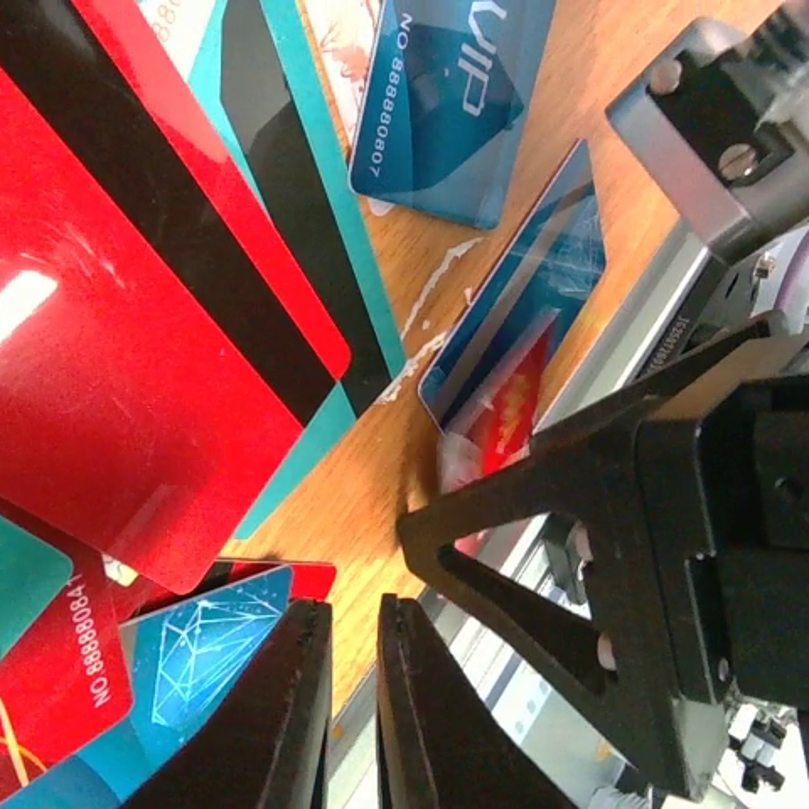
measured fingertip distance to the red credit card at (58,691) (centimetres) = 4.6
